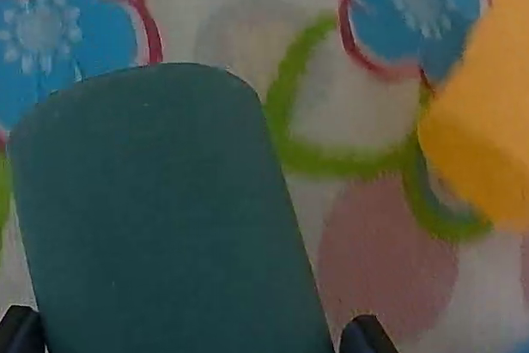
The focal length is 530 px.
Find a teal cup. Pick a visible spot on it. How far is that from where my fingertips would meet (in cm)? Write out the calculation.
Where the fingertips would meet: pixel (187, 315), depth ≈ 13.1 cm
Teal cup: pixel (176, 312), depth ≈ 9.9 cm
Ahead = object depth - fingertip depth = 9.9 - 13.1 = -3.2 cm
Right of the fingertips ≈ -0.2 cm
Down from the fingertips ≈ -0.9 cm
Distance = √(ahead² + right² + down²) = √((-3.2)² + (-0.2)² + (-0.9)²) = 3.3 cm
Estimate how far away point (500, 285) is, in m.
0.167
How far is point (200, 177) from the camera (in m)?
0.106
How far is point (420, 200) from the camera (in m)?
0.168
